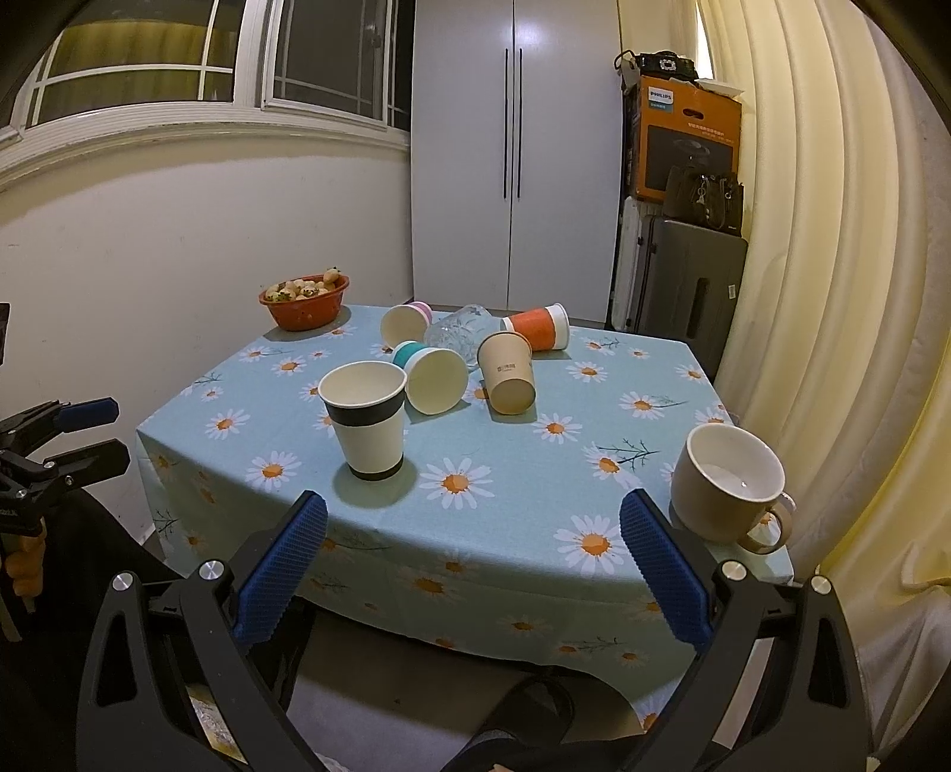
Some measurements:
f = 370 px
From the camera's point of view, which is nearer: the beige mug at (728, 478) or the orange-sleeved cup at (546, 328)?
the beige mug
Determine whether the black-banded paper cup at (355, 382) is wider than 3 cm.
yes
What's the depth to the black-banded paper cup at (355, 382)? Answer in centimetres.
31.2 cm
